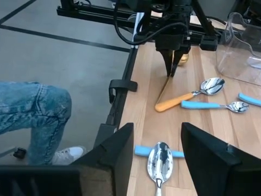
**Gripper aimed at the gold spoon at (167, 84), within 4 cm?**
no

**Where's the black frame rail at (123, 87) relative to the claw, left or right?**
Should be left.

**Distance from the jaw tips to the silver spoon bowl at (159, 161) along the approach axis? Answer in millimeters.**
Estimated 129 mm.

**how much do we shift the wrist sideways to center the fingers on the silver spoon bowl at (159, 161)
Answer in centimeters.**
Roughly 1.8 cm to the right for the silver spoon bowl at (159, 161).

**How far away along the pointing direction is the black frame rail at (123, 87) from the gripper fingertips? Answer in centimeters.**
About 27.2 cm, forward only.

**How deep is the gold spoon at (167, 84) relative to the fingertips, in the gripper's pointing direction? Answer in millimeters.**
306 mm forward.

